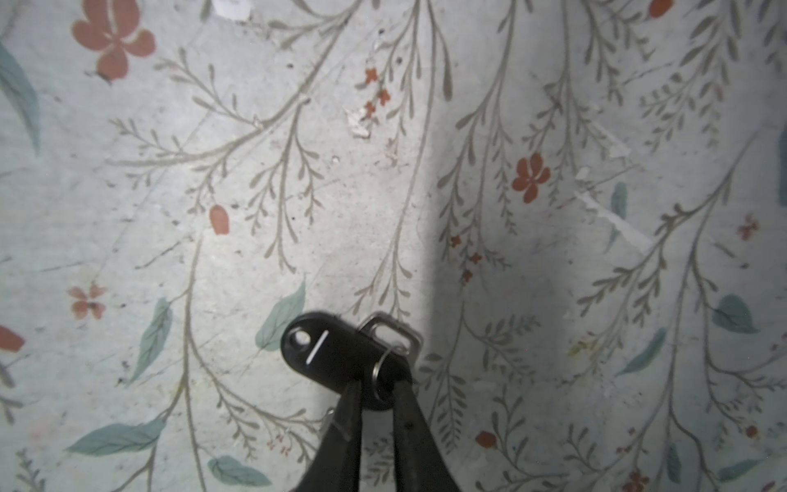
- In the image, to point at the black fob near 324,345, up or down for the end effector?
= up
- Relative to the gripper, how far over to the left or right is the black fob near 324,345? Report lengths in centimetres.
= left: 1.7
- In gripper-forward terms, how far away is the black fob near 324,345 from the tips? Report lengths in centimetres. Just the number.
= 0.5
